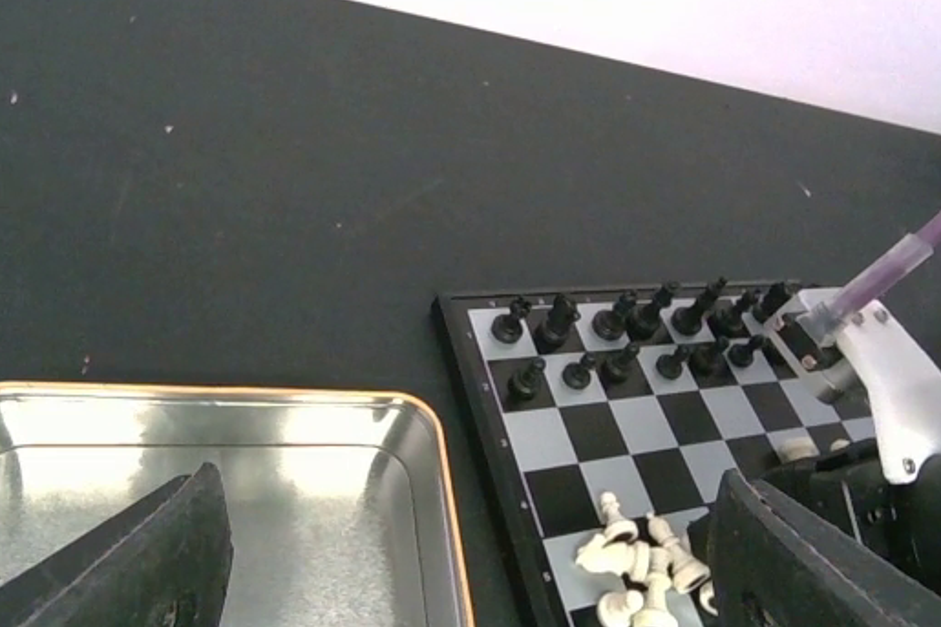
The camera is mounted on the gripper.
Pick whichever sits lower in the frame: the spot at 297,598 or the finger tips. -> the spot at 297,598
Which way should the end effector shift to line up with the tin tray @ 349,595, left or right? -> left
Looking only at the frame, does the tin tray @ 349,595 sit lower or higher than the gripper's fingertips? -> lower
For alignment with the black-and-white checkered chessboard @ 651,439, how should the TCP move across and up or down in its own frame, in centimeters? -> right by 9.3 and down by 17.4
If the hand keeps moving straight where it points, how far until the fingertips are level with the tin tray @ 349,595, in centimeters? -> 13.7
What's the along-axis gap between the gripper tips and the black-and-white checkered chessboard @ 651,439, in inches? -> 9.2
